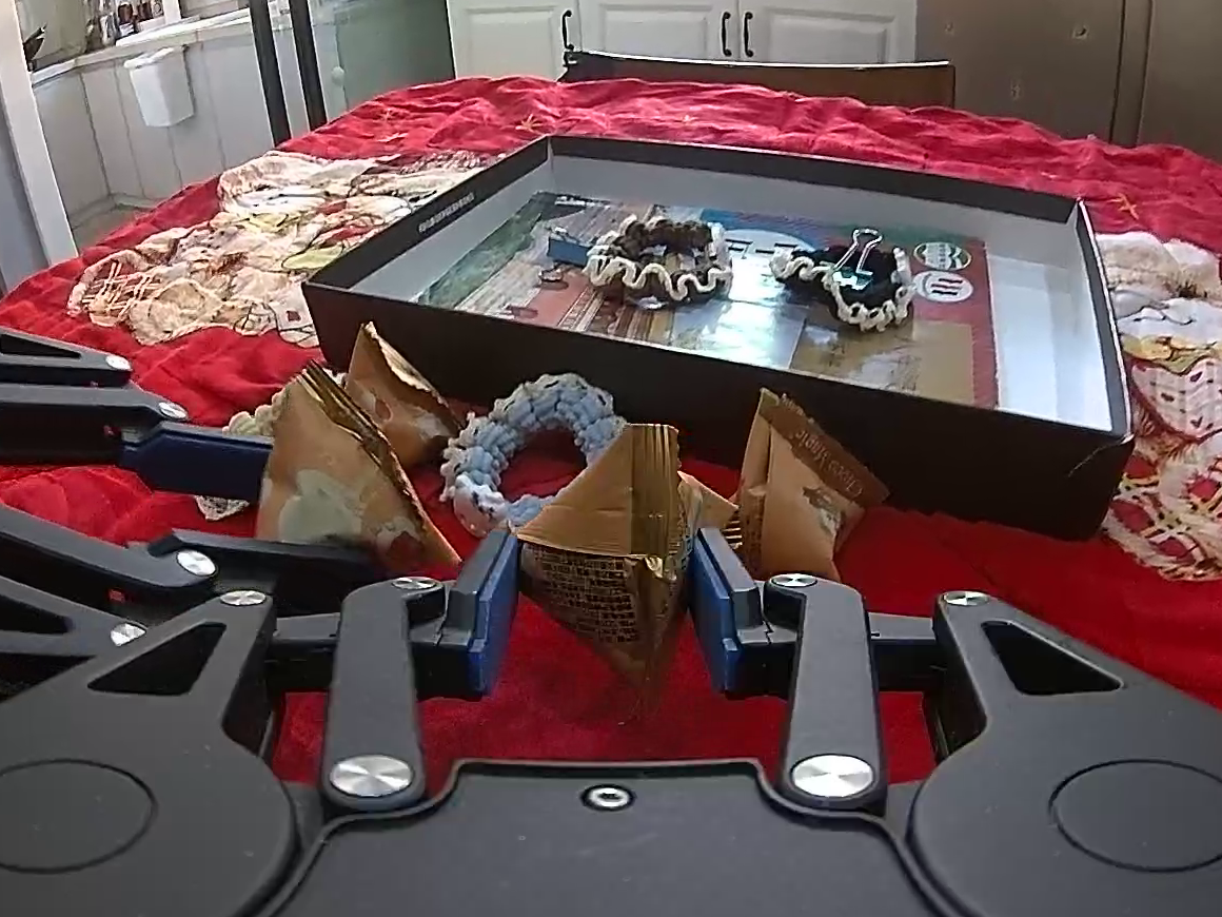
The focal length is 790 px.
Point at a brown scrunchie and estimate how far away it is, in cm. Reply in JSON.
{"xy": [664, 262], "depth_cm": 37.3}
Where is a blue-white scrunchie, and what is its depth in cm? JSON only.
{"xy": [527, 431], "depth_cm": 26.8}
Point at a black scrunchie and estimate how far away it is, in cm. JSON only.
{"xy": [852, 283], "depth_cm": 32.1}
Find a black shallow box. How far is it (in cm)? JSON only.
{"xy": [883, 442], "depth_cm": 22.8}
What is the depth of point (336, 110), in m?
2.03
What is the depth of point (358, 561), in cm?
17.3
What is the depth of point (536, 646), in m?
0.20
